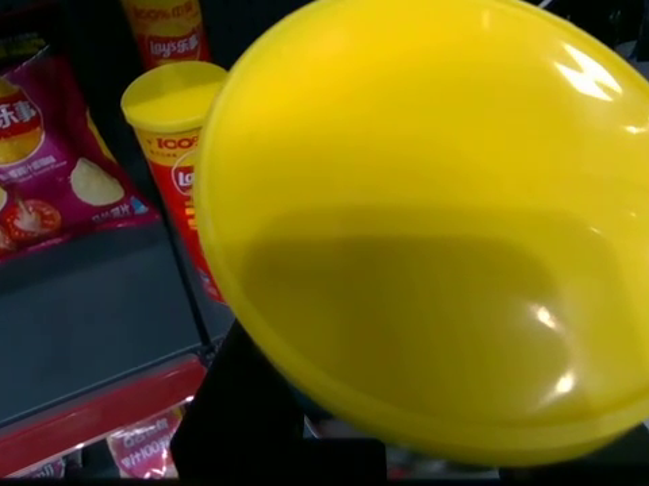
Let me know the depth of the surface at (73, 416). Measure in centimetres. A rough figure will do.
approx. 37 cm
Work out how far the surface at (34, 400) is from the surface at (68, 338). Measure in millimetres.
approx. 55 mm
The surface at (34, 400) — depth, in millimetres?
approx. 373 mm
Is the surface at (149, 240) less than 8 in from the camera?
no
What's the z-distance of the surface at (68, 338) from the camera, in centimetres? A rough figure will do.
approx. 41 cm
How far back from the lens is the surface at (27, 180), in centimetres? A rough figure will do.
approx. 42 cm
